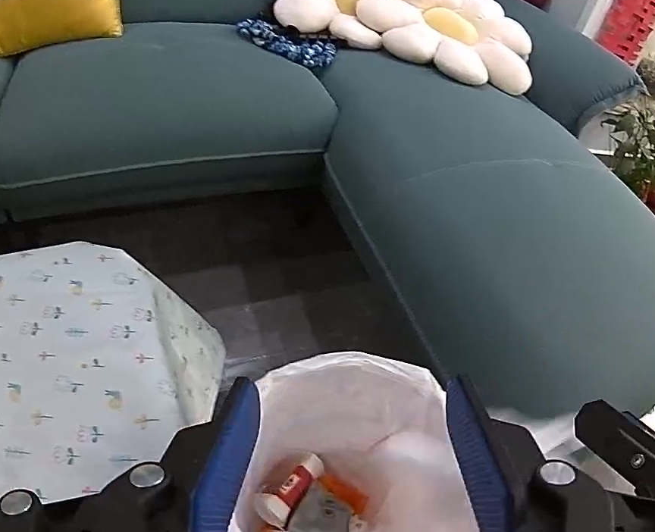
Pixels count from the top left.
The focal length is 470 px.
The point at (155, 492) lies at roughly 0.08 m from the camera.
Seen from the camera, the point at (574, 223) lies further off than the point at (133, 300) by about 0.33 m.
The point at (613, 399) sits 0.57 m from the camera.
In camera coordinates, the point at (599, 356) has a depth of 0.59 m.
